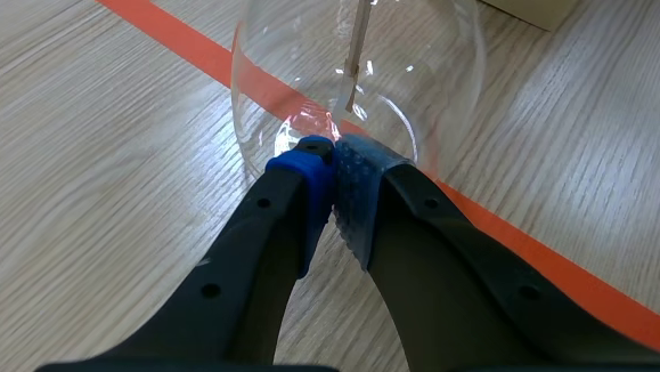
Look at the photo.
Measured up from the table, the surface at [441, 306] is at 0.095 m.
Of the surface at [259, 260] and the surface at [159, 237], the surface at [159, 237] is lower.
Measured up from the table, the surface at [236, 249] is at 0.104 m.
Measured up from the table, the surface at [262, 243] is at 0.102 m.
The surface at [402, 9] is 0.095 m above the table.
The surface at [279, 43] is 0.077 m above the table.
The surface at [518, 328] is 0.115 m above the table.
